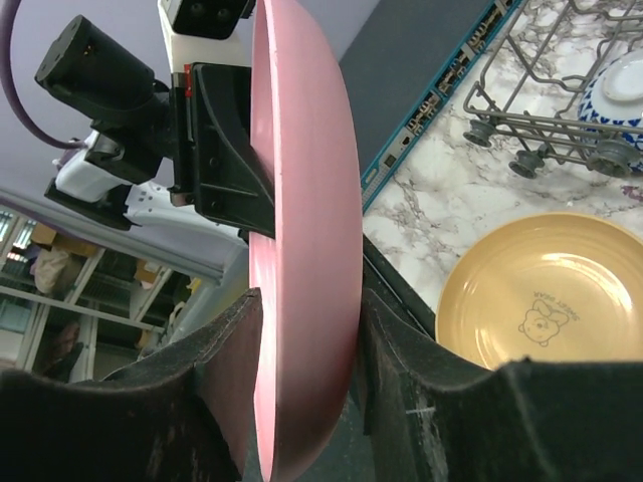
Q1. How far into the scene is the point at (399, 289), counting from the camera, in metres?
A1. Around 0.507 m.

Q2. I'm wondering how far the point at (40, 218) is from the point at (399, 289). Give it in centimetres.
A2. Around 63.8 cm.

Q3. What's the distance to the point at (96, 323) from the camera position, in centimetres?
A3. Somewhere near 257.8 cm.

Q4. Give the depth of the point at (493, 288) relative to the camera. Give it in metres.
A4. 0.402 m.

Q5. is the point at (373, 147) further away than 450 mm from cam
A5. Yes.

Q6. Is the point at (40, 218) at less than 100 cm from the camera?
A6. Yes.

